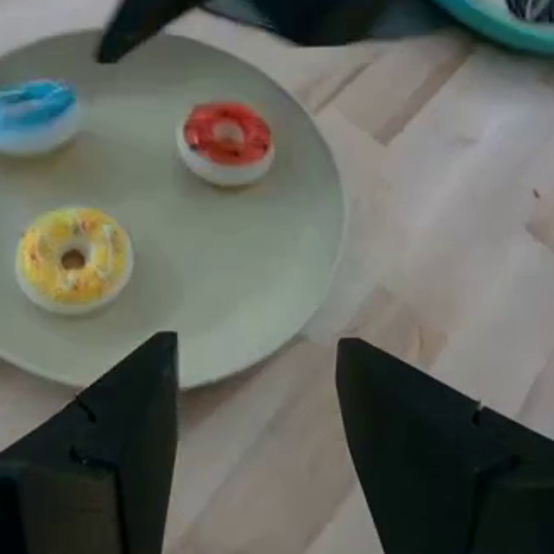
### What distance along the pointing axis separates the jaws from the round cream plate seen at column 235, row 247 (mm)? Reply in plain English.
Something like 168 millimetres.

### What distance along the pointing axis separates the jaws from the yellow donut seen at column 73, row 250 (mm)? Reply in plain English.
Something like 144 millimetres.

### Which way is the yellow donut seen at column 73, row 250, left or right of the gripper jaws? Reply in plain English.
Left for the yellow donut seen at column 73, row 250.

